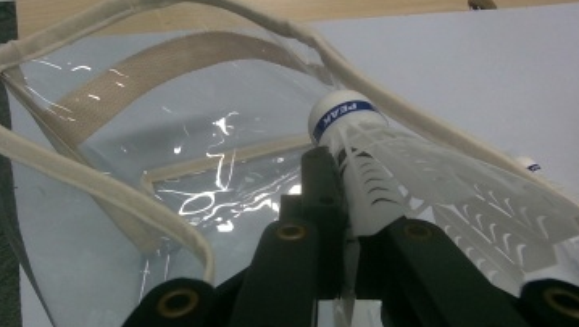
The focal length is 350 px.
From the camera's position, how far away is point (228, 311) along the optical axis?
6.4cm

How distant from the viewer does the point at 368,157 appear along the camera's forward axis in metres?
0.111

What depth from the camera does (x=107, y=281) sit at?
10.14 inches

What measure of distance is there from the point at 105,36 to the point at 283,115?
0.171 m

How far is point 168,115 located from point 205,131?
34 mm

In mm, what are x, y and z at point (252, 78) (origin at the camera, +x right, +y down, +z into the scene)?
(-35, -80, 328)

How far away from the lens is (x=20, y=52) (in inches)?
7.12

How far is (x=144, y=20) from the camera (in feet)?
1.060

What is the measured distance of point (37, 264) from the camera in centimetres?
25.2

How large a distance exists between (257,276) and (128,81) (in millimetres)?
193

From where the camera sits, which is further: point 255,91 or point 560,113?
point 560,113

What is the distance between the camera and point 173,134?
296mm

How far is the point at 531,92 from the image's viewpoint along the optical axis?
16.10 inches

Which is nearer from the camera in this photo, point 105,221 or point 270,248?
point 270,248

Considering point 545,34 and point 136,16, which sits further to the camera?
point 545,34

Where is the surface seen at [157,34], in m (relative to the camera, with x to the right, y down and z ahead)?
(-0.122, -0.119, 0.322)

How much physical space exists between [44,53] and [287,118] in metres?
0.188
